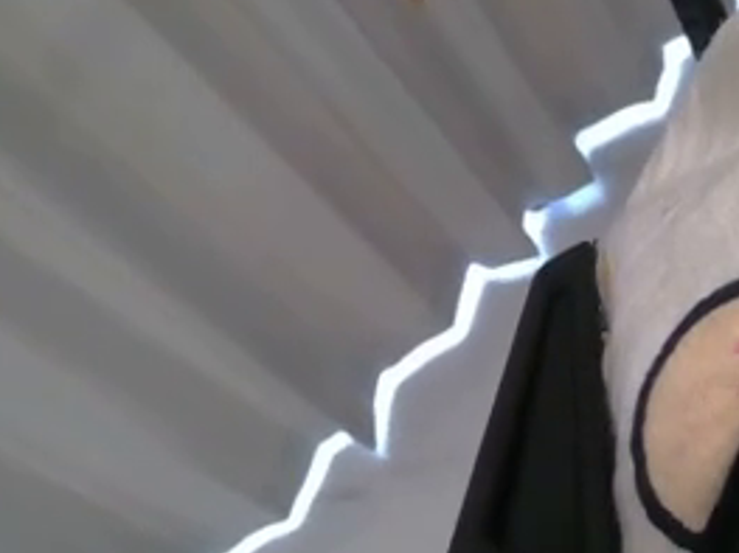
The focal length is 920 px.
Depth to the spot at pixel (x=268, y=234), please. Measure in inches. 55.4
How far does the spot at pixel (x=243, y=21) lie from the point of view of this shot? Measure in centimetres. 127.4
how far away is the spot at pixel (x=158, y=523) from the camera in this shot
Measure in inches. 58.8
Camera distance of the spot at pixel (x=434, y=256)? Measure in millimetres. 1573
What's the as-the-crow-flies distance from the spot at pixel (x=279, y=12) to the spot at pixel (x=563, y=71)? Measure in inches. 20.6
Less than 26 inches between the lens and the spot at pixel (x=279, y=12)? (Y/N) N
